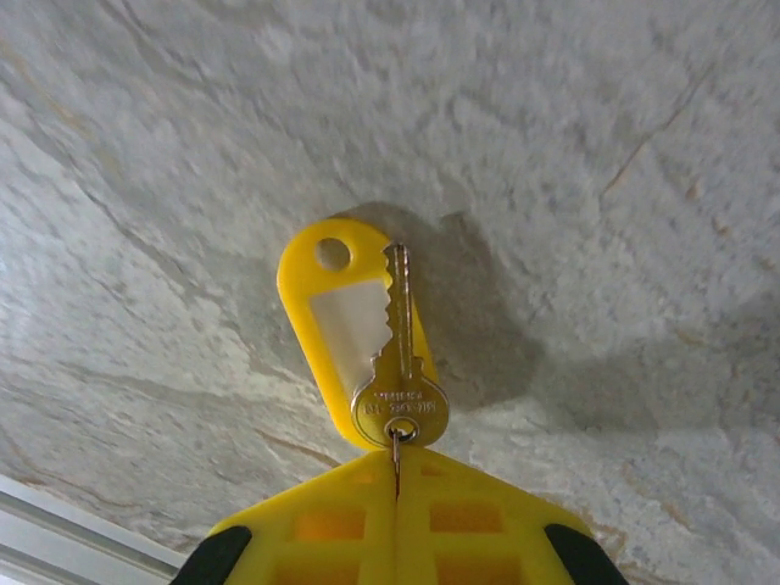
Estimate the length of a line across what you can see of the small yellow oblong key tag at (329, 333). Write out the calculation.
Actual size ≈ 1.7 cm
Edge pixels: (296, 333), (390, 333)
Apparent size = 390 - 296 = 94 px
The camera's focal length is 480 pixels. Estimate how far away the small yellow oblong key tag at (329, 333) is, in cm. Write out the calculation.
Distance from the camera = focal length * actual size / apparent size = 480 * 1.7 / 94 = 8.7 cm
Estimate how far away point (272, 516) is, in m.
0.067
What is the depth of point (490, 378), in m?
0.093
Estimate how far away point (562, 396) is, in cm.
9.3
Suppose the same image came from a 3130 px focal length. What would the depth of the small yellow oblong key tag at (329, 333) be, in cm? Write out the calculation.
Distance from the camera = focal length * actual size / apparent size = 3130 * 1.7 / 94 = 56.6 cm
